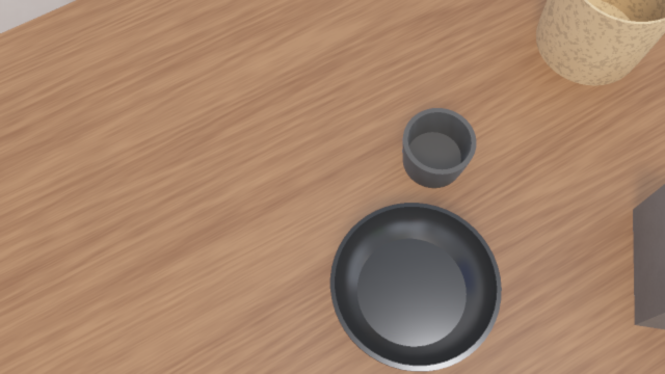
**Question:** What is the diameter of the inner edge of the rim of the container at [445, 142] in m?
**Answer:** 0.033 metres

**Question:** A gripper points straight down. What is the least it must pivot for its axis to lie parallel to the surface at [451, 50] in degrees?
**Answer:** 90 deg

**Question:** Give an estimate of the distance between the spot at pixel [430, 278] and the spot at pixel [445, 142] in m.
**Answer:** 0.077 metres

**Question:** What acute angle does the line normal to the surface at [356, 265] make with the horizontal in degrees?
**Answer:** 56 deg

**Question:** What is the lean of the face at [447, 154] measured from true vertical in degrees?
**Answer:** 90 deg

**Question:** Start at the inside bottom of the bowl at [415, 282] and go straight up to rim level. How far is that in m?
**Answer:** 0.017 metres

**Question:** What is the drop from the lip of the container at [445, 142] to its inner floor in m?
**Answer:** 0.020 metres

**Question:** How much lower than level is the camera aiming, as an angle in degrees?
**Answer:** 68 deg

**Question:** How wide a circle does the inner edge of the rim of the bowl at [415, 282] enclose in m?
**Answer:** 0.077 metres

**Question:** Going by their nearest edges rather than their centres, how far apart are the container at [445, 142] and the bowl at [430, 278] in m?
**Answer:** 0.016 metres

